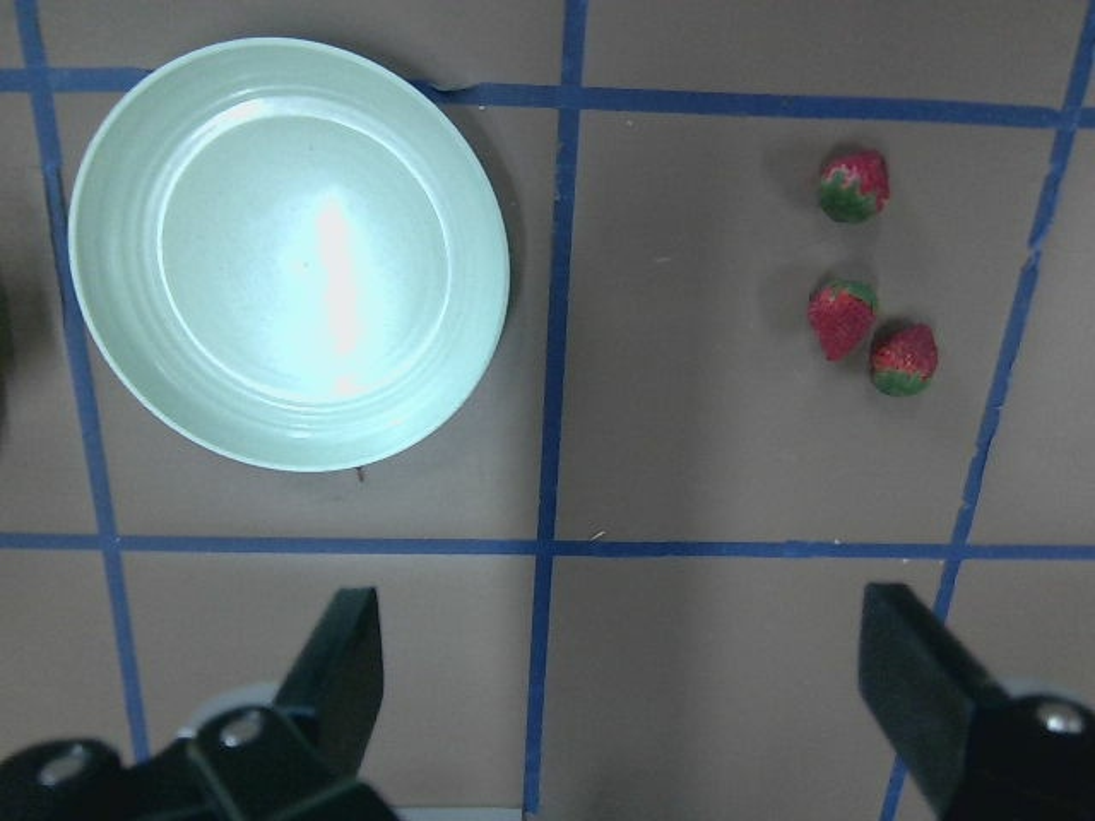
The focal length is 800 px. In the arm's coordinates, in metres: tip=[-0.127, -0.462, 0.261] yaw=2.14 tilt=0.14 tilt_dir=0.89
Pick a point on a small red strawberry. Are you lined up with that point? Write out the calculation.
Small red strawberry: at (842, 308)
Going straight down, the gripper lands at: (572, 313)
Error right in the picture ≈ 0.129 m
Error up in the picture ≈ 0.004 m
Picture right, in the arm's axes = (cos(yaw), sin(yaw)) = (cos(2.14), sin(2.14)) = (-0.539, 0.842)
Picture up, in the arm's axes = (-sin(yaw), cos(yaw)) = (-0.842, -0.539)
Move = error right × picture right + error up × picture up = 0.129 × (-0.539, 0.842) + 0.004 × (-0.842, -0.539) = (-0.073, 0.106) m
Goal = tip + move = (-0.127, -0.462) + (-0.073, 0.106) = (-0.200, -0.356) m
Length of the move = √((-0.073)² + 0.106²) = 0.129 m
Lined up (within 0.02 m)? 0.129 ≥ 0.02, so no
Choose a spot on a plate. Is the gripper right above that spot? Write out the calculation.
Plate: at (291, 255)
Going straight down, the gripper lands at: (572, 313)
Error right in the picture ≈ -0.133 m
Error up in the picture ≈ 0.033 m
Picture right, in the arm's axes = (cos(yaw), sin(yaw)) = (cos(2.14), sin(2.14)) = (-0.539, 0.842)
Picture up, in the arm's axes = (-sin(yaw), cos(yaw)) = (-0.842, -0.539)
Move = error right × picture right + error up × picture up = -0.133 × (-0.539, 0.842) + 0.033 × (-0.842, -0.539) = (0.044, -0.130) m
Goal = tip + move = (-0.127, -0.462) + (0.044, -0.130) = (-0.083, -0.592) m
Length of the move = √(0.044² + (-0.130)²) = 0.137 m
Lined up (within 0.02 m)? 0.137 ≥ 0.02, so no
